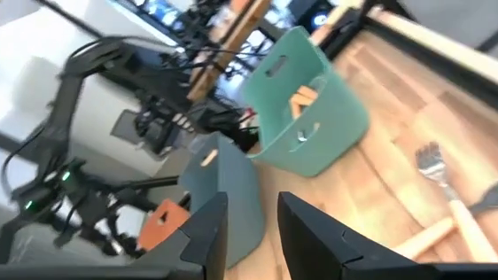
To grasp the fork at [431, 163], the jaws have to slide right.
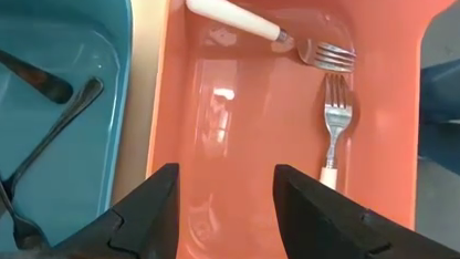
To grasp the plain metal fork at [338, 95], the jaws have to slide right.
